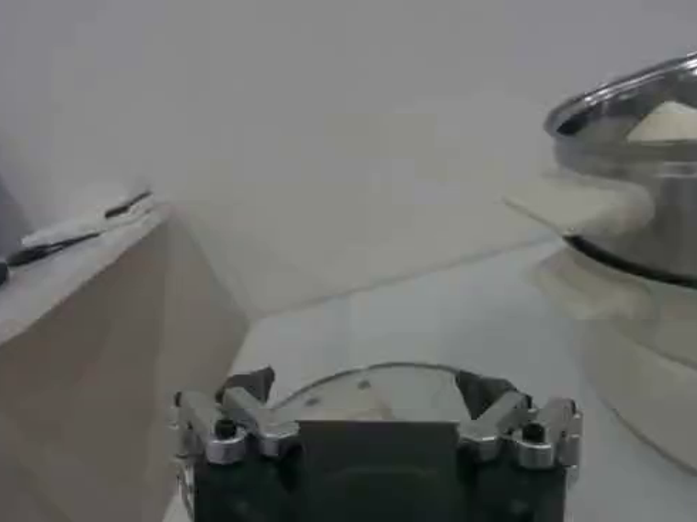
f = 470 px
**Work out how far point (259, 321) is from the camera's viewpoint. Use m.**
0.699 m.

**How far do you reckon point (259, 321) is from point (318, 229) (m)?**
0.168 m.

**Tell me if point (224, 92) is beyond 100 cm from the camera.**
Nope.

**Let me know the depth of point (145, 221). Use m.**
0.588 m.

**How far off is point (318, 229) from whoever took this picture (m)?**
0.657 m.

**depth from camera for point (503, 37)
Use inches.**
22.2 in.

